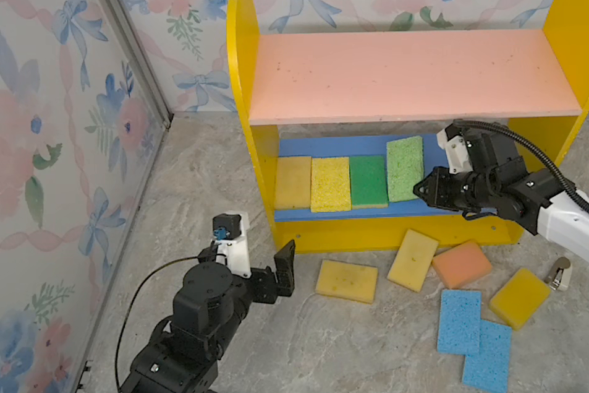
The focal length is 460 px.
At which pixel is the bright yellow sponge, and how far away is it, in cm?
(330, 187), 89.2 cm
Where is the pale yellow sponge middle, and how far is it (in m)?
(293, 172), 0.909 m
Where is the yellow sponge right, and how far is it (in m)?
(518, 301), 0.906 m
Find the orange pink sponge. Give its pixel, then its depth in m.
(460, 265), 0.945 m
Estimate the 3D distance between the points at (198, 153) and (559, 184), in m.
0.87
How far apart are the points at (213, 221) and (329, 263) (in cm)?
38.0
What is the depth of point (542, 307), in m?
0.90
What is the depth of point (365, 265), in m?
0.95
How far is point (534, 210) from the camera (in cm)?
59.0
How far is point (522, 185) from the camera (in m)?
0.61
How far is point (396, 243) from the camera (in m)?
0.97
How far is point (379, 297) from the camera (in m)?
0.92
